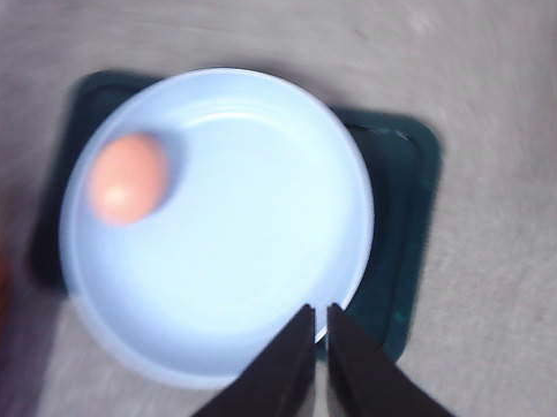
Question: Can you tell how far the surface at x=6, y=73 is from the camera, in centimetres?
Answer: 42 cm.

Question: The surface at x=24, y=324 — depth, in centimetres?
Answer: 39 cm.

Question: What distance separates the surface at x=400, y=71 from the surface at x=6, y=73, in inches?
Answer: 12 in.

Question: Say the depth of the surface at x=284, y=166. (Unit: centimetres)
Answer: 35 cm.

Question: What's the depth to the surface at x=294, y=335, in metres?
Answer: 0.11 m.

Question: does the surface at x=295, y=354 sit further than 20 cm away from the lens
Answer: No.

